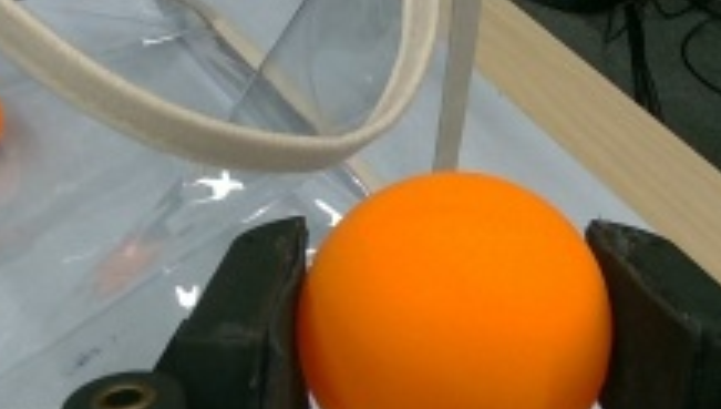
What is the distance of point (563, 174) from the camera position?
0.394m

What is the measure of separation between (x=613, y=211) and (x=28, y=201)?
0.292 meters

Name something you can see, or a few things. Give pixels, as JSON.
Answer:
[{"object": "orange ball", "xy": [453, 327]}]

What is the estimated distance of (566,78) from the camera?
481 millimetres

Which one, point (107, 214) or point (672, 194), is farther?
point (672, 194)

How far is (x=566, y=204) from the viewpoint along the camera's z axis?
0.380 metres

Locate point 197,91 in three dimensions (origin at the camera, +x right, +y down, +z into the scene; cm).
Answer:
(-8.8, -6.1, 39.9)

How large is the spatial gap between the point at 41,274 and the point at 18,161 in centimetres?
6.9

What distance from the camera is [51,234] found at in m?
0.330

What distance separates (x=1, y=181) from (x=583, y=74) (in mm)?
357

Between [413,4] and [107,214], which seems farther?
[107,214]

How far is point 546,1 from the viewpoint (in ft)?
5.210

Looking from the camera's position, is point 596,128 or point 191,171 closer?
point 191,171

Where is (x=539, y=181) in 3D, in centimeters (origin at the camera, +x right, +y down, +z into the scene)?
(9.8, -1.2, 38.9)

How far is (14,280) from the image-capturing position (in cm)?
31.3

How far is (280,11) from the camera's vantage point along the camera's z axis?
45.0cm

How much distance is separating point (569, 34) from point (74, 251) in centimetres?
139.6

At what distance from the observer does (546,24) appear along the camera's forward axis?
155.4 centimetres
